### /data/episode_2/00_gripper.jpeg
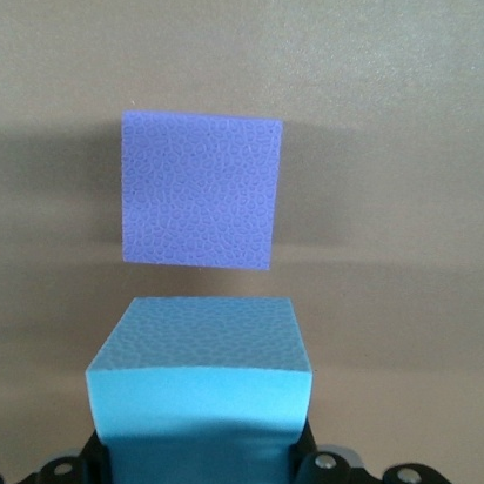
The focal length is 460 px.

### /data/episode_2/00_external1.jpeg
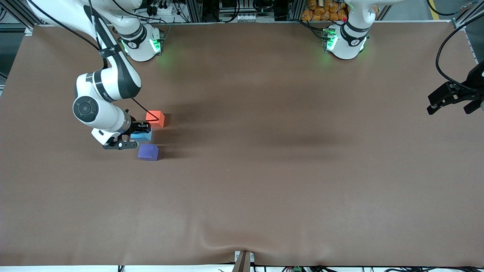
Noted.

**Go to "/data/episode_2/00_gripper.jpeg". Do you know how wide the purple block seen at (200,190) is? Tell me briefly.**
Close to 2.3 in.

